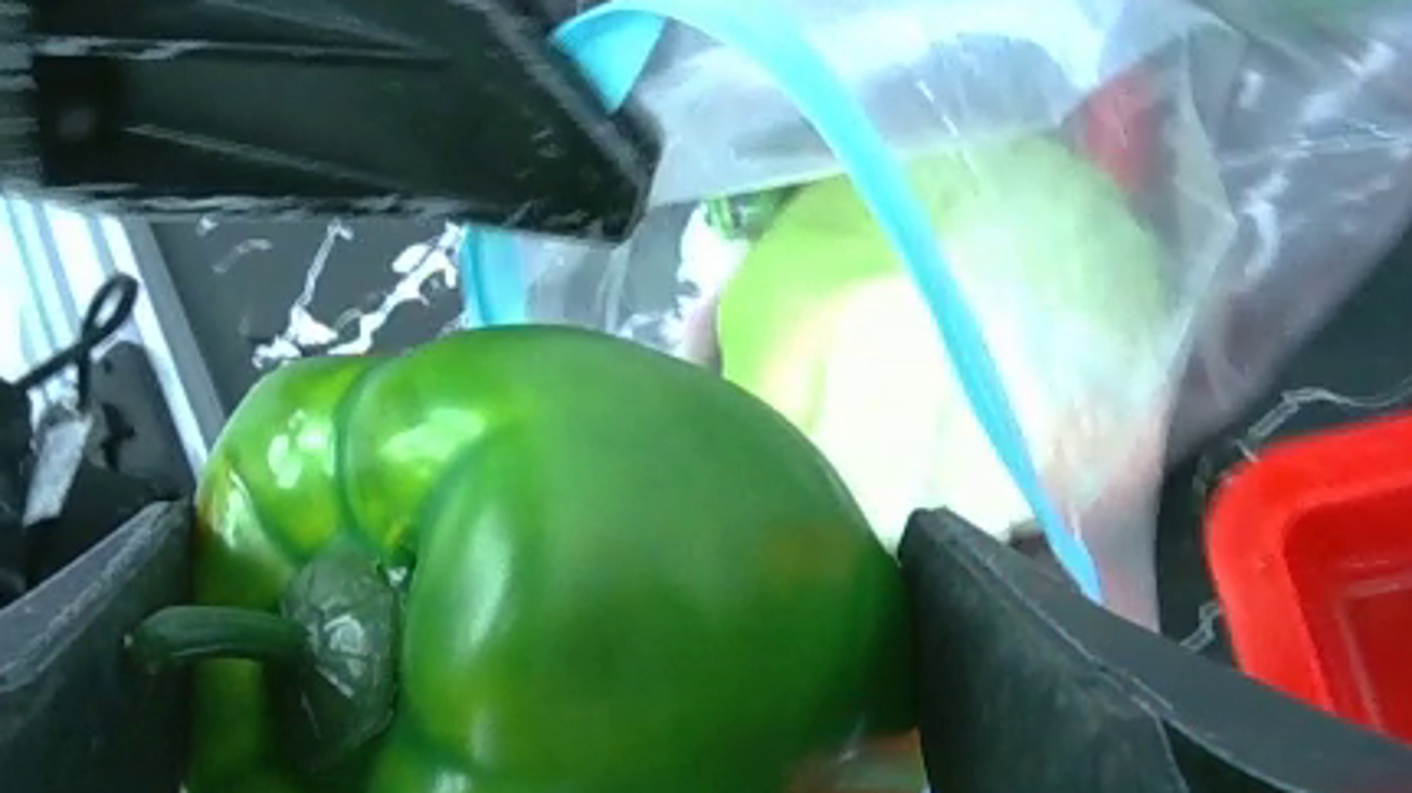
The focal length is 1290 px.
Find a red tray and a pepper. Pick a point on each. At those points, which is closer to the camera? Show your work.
Red tray: at (1410, 568), depth ≈ 29.1 cm
Pepper: at (552, 784), depth ≈ 10.2 cm
Depths: 10.2 < 29.1
Closer: pepper
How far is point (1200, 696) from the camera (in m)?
0.089
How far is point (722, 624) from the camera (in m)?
0.109
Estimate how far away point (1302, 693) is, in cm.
23.8
